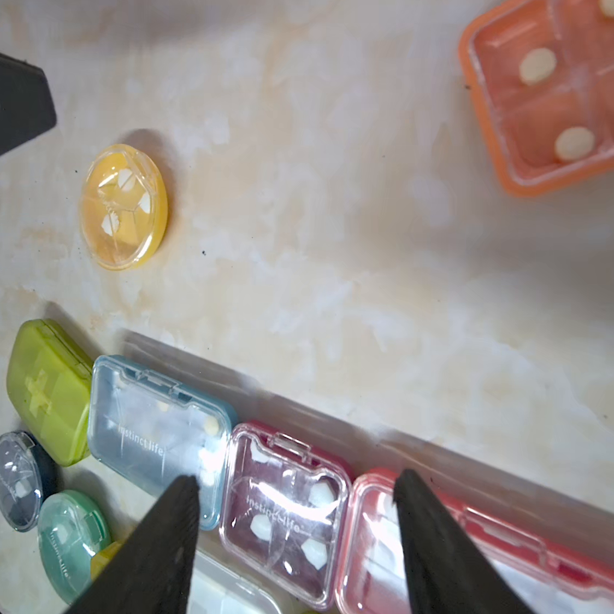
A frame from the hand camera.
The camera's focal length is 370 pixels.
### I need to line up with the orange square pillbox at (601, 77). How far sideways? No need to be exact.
Right: 4 inches.

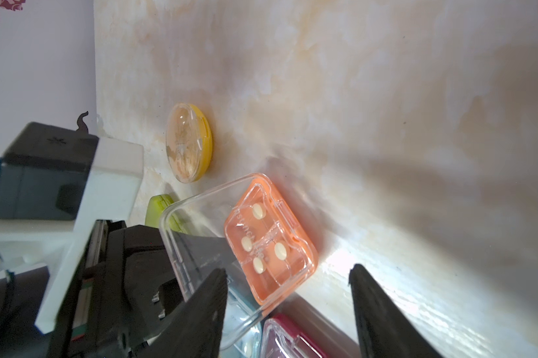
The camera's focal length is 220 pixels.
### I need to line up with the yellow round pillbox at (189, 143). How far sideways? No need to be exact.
Left: 4 inches.

